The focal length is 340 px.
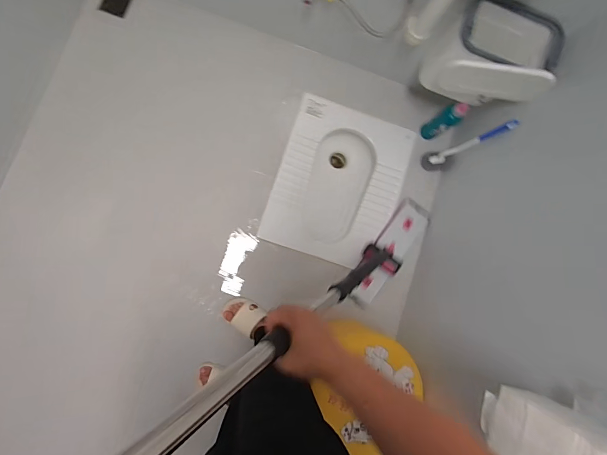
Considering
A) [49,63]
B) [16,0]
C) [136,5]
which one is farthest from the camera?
[136,5]

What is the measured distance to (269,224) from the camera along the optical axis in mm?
1157

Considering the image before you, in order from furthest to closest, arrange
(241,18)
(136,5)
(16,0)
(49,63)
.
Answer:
(241,18) → (136,5) → (49,63) → (16,0)

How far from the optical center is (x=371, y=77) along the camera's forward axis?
1.29m

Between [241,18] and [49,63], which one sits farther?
[241,18]

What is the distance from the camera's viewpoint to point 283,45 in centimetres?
130.7

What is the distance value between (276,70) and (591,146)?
1063 millimetres

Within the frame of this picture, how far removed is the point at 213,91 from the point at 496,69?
1.02 meters

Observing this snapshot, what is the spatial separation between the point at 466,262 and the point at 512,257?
0.16 metres

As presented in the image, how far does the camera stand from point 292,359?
1.408ft

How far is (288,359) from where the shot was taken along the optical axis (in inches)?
16.95

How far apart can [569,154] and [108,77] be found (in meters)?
1.39

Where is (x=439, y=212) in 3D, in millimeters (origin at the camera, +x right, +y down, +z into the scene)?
(457, -51, 1185)

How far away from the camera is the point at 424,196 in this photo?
1.28 m

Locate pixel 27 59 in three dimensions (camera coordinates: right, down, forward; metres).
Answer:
(-0.754, -0.457, 0.878)

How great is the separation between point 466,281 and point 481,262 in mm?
77

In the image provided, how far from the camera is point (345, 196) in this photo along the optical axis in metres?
1.30

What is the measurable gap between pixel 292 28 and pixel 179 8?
16.16 inches

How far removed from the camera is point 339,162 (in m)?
1.43

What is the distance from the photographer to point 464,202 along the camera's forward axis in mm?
1096

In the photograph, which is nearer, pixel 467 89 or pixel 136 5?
pixel 467 89

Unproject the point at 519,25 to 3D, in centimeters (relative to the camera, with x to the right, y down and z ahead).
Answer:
(52.1, -48.9, 84.6)
